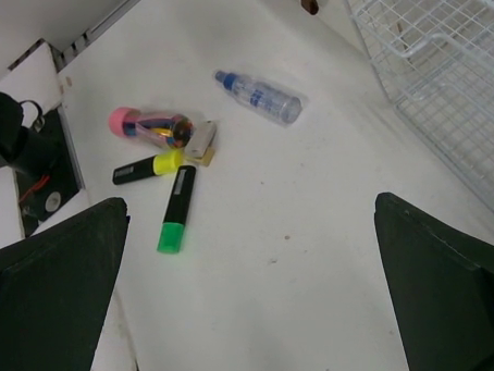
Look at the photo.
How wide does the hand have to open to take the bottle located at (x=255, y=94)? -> 3.4 centimetres.
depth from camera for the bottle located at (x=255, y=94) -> 51.0 centimetres.
